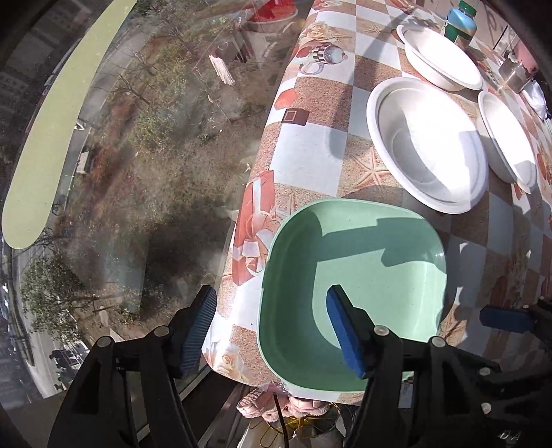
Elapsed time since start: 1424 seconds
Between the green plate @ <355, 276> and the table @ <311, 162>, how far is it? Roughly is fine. Approximately 4 inches
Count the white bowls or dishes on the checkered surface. Three white dishes
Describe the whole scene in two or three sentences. A wrist-mounted camera looks down at a table covered with a checkered, patterned cloth. A pale green dish sits near the black gripper fingers, with white dishes and a small bottle farther back. To the left of the table is a dim, brownish area with a curved pale green edge at the upper left.
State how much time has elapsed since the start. 1424 seconds have elapsed since the start.
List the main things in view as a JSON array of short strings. ["pale green tray", "white bowls", "patterned checkered tablecloth", "black gripper fingers", "small bottle with a blue top"]
